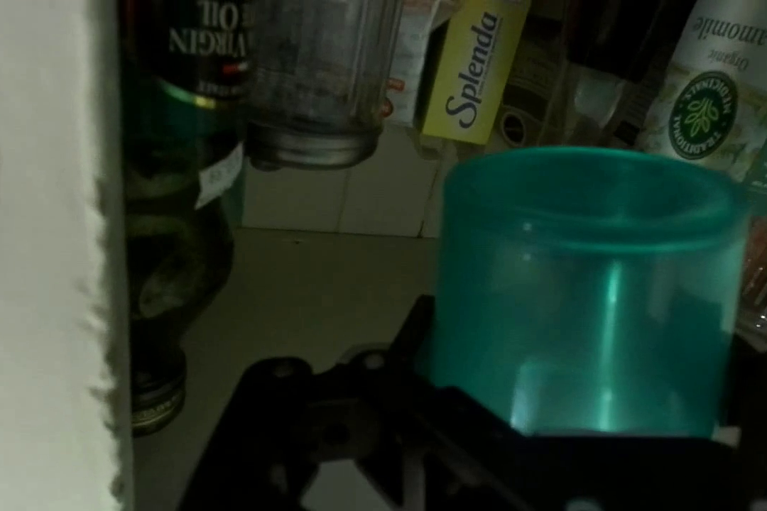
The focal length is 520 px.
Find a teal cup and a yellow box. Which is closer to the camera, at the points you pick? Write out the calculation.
Teal cup: pixel (593, 235), depth ~ 11.0 cm
Yellow box: pixel (470, 75), depth ~ 32.5 cm
Depths: 11.0 < 32.5
Closer: teal cup
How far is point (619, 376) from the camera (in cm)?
11.8
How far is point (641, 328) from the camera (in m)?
0.115
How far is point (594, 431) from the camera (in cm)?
11.9
